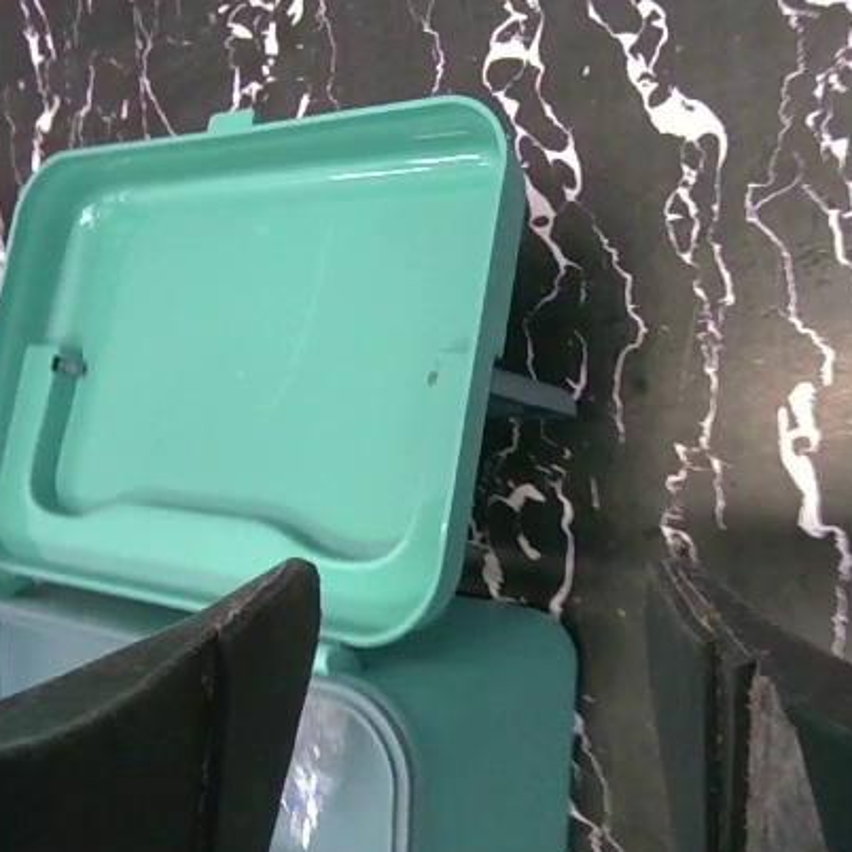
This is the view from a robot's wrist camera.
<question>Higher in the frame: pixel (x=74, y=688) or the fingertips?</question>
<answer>The fingertips</answer>
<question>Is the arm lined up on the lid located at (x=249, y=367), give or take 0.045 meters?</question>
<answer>No</answer>
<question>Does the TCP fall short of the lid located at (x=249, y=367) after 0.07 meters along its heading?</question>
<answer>Yes</answer>
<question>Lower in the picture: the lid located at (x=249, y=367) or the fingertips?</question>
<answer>The fingertips</answer>
